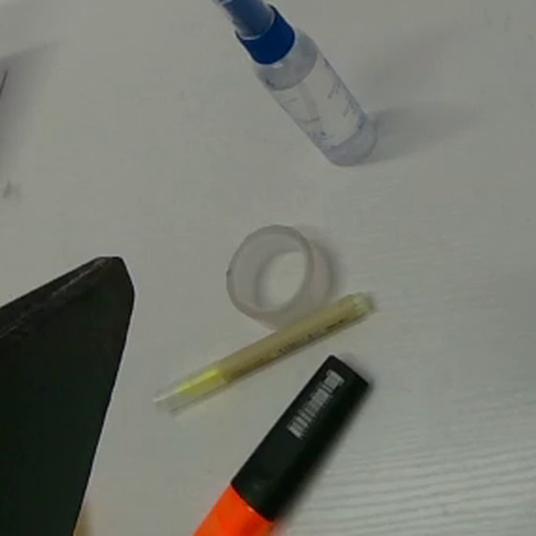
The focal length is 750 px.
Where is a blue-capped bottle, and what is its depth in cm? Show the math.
Location: (297, 76)
Edge pixels: (266, 89), (318, 48)
Size in the image = √((318 − 266)² + (89 − 48)²) = 66 px
Real size ≈ 3.1 cm
Depth = focal length × real size / size in the image = 750 × 3.1 / 66 = 35.2 cm
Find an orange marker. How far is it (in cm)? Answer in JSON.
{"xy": [282, 467], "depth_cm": 32.4}
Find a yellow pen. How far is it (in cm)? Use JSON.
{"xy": [263, 353], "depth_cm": 36.4}
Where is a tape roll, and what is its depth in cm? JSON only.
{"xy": [272, 274], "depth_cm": 39.1}
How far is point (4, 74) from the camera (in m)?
0.581
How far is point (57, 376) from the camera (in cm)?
11.5
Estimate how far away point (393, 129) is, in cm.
40.5
